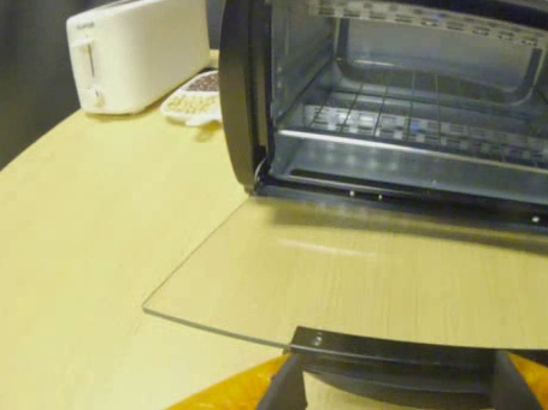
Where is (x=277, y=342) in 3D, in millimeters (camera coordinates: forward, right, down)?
(229, -3, 94)

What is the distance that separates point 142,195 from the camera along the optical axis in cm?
35.0

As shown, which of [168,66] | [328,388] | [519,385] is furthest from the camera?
[168,66]

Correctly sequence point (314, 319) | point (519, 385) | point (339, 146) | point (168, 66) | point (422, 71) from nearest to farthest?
point (519, 385) < point (314, 319) < point (339, 146) < point (422, 71) < point (168, 66)

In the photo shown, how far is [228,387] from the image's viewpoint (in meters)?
0.121

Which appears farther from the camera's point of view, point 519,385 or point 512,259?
point 512,259

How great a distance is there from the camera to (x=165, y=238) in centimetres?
30.6

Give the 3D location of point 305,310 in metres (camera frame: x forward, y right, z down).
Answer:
(0.244, 0.017, 0.077)

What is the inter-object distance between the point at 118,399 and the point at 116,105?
1.257ft

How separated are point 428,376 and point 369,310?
92 mm

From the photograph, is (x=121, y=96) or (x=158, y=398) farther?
(x=121, y=96)

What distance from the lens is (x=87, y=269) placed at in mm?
288

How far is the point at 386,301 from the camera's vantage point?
0.241 m

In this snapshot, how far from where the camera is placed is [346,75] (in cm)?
40.3

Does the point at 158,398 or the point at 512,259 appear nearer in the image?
the point at 158,398

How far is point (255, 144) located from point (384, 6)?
5.37 inches

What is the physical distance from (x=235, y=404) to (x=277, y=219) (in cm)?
21.0

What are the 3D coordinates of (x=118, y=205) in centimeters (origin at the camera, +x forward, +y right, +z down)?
(34.3, -14.5, 0.0)

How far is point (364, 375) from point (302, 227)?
0.160 metres

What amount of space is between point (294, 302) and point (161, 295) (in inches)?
3.71

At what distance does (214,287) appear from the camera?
26.6 cm

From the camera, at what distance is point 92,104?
1.532ft

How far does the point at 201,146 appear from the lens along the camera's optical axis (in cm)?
40.3
